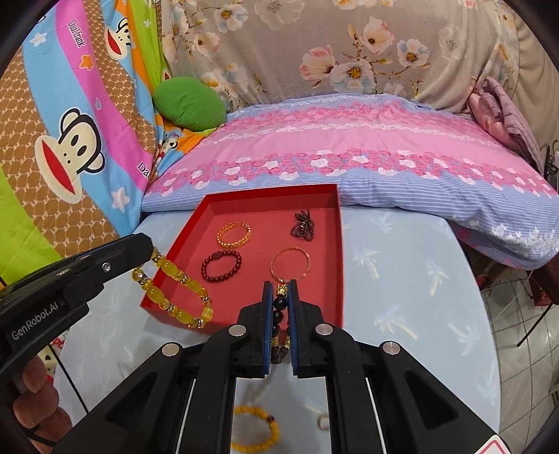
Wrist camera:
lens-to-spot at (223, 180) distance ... 45.0 cm.
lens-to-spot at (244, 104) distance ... 98.3 cm.
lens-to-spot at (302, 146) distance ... 51.4 cm.
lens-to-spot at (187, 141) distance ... 69.3 cm.
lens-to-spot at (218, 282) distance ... 29.5 cm.
